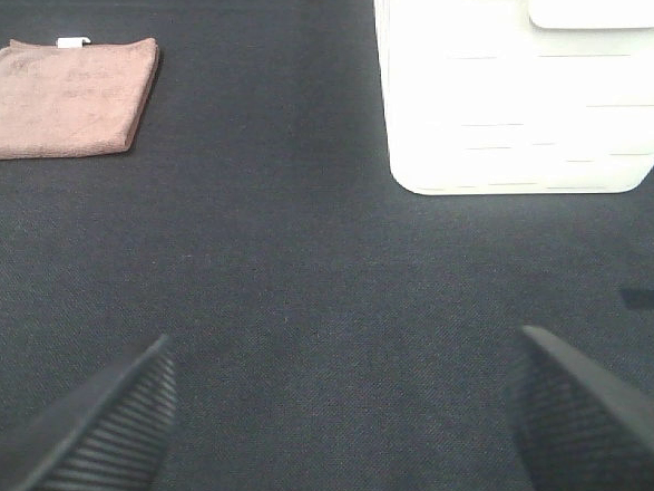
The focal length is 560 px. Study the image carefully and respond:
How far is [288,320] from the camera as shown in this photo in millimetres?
393

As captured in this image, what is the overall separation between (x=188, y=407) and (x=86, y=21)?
486 millimetres

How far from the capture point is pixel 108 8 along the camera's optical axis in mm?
651

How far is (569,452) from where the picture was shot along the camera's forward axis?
0.093 meters

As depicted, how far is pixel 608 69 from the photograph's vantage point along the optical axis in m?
0.352

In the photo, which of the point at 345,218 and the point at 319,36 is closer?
the point at 345,218

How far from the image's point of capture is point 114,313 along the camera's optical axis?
399 millimetres

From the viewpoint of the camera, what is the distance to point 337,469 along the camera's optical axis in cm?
33.1

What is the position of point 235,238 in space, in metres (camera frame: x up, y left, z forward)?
(0.006, 0.072, 0.441)

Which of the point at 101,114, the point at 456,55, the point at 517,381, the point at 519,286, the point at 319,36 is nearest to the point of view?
the point at 517,381

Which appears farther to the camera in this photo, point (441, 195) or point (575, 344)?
point (441, 195)

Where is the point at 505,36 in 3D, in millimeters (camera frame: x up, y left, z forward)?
(126, -107, 333)

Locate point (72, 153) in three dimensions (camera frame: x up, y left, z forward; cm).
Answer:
(8.1, 22.4, 49.7)

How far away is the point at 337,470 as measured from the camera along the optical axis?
0.330 m

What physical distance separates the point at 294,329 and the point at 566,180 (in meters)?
0.246

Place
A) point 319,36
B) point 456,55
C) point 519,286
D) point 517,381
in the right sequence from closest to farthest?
point 517,381
point 456,55
point 519,286
point 319,36

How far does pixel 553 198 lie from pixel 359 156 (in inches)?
6.62

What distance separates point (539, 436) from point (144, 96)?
0.527 meters

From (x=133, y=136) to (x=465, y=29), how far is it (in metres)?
0.322

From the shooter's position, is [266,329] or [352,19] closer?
[266,329]

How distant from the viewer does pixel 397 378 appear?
1.198 feet

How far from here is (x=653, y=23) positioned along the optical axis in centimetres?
31.4

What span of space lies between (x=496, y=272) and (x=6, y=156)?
430 mm
